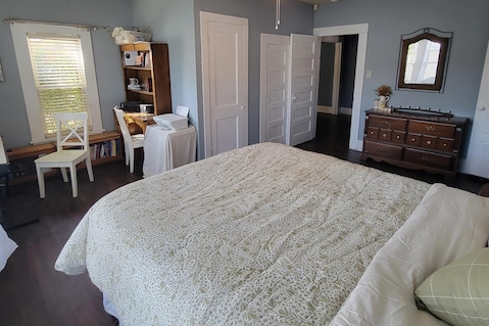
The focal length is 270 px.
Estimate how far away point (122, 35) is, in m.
3.605
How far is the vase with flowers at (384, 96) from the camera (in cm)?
418.8
